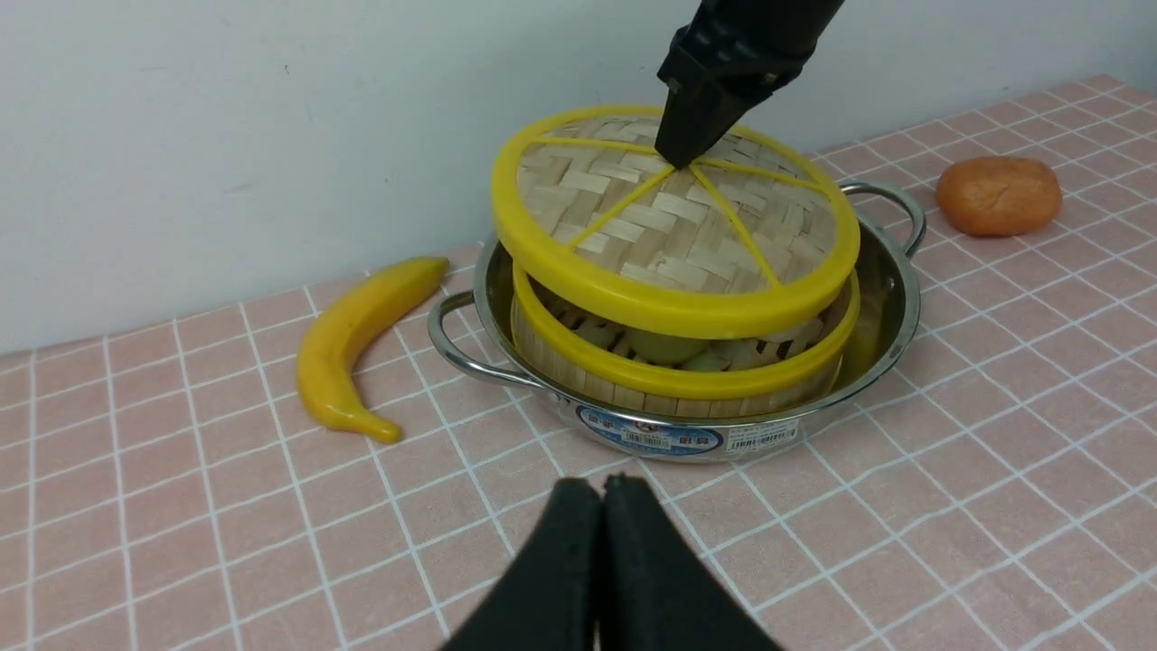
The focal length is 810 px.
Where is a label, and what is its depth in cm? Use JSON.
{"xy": [656, 439], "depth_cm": 44.1}
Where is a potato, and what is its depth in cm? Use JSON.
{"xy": [998, 191], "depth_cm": 62.2}
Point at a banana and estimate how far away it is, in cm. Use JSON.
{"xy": [380, 301], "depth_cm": 57.1}
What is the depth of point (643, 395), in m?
0.443
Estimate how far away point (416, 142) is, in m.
0.600
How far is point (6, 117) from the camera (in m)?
0.485
